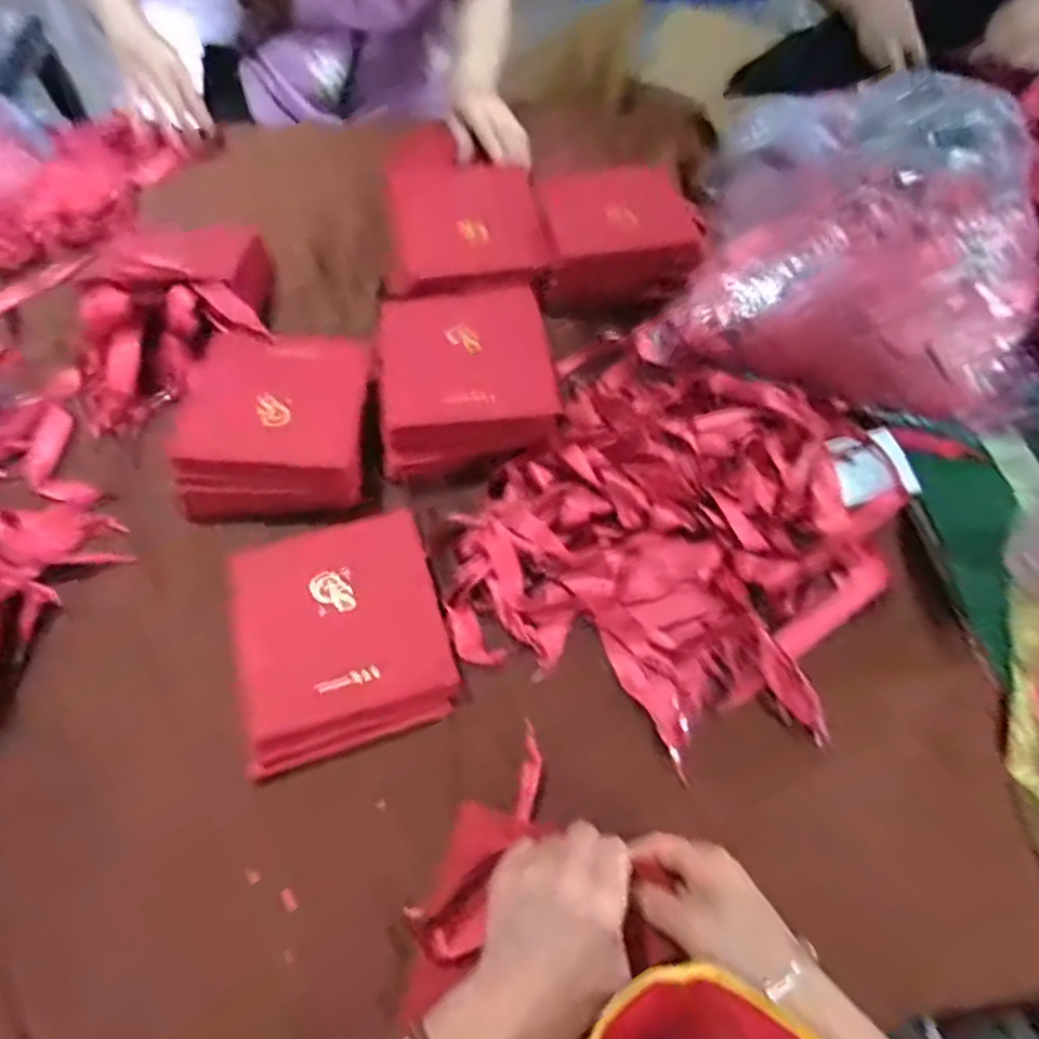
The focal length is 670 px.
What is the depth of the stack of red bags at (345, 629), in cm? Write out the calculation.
Edges: (237, 679), (443, 619)
Physical size ≈ 15.7 cm
Apparent size = √((443 - 237)² + (679 - 619)²) = 215 px
Distance from the camera = focal length · physical size / apparent size = 670 · 15.7 / 215 = 48.9 cm
